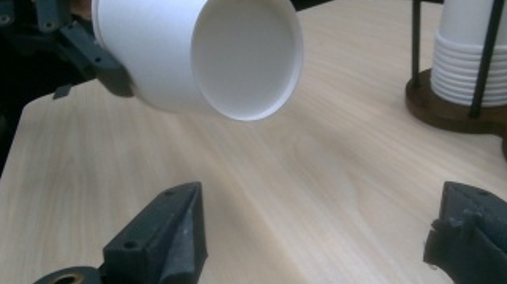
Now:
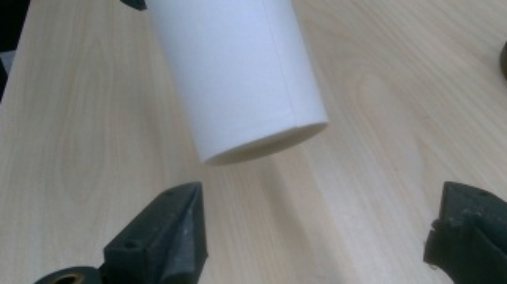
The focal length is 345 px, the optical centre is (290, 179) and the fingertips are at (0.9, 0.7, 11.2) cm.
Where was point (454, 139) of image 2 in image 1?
[378, 167]
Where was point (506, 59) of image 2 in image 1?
[408, 100]
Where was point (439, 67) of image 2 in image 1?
[359, 117]
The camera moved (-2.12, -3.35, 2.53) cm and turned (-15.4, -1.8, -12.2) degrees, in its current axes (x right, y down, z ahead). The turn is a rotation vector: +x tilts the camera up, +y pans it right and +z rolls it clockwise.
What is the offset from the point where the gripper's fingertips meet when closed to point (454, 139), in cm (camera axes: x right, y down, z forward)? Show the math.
In image 1: (378, 167)
Lens distortion: small
With the camera's turn undone = (378, 167) rotated by (15.4, 1.8, 12.2) degrees = (404, 93)
Disparity in x = 404 - 454 = -50 px
Pixels from centre = 404 - 290 = 114 px
Depth = (focal length × move right - pixels from centre × move ahead) / disparity = (345 × (-2.12) - 114 × 2.53) / (-50) = (-731.4 - 288.42) / (-50) = -1019.82 / (-50) = 20.4 cm
Right of the camera = (x - centre x) × depth / focal length = (454 - 290) × 20.4 / 345 = 9.7 cm
Down from the camera = (y - centre y) × depth / focal length = (139 - 179) × 20.4 / 345 = -2.4 cm
From the fingertips = (right, down, depth) - fingertips = (9.7, -2.4, 20.4) - (0.9, 0.7, 11.2) = (8.8, -3.1, 9.2) cm
Between the fingers? no
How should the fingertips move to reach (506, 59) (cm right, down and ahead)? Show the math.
In image 1: (408, 100)
Lens distortion: small
With the camera's turn undone = (408, 100) rotated by (15.4, 1.8, 12.2) degrees = (458, 25)
Disparity in x = 458 - 506 = -48 px
Pixels from centre = 458 - 290 = 168 px
Depth = (focal length × move right - pixels from centre × move ahead) / disparity = (345 × (-2.12) - 168 × 2.53) / (-48) = (-731.4 - 425.04) / (-48) = -1156.44 / (-48) = 24.1 cm
Right of the camera ≈ 15.2 cm
Down from the camera ≈ -8.6 cm
From the fingertips = (right, down, depth) - fingertips = (15.2, -8.6, 24.1) - (0.9, 0.7, 11.2) = (14.3, -9.3, 12.9) cm
Between the fingers? no
